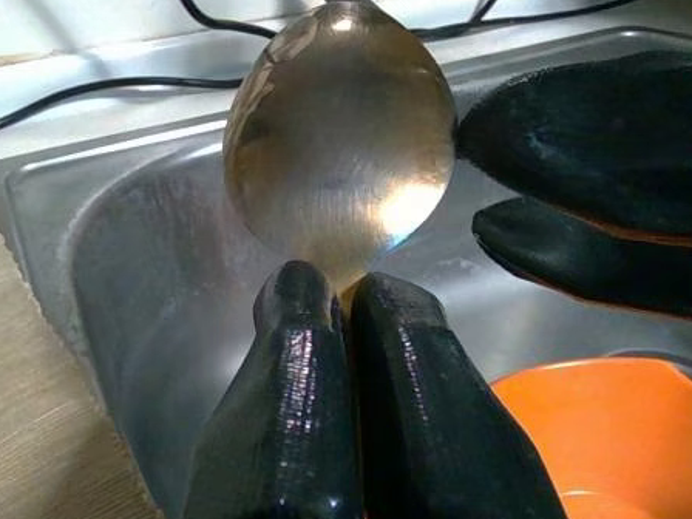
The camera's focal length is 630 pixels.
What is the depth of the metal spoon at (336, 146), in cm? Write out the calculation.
Real size ~ 5.1 cm
Edge pixels: (272, 248), (409, 33)
Apparent size = sqrt((409 - 272)**2 + (248 - 33)**2) = 255 px
Depth = focal length * real size / apparent size = 630 * 5.1 / 255 = 12.6 cm
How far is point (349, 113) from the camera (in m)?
0.117
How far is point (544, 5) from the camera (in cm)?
57.9
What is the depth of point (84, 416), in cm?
18.2
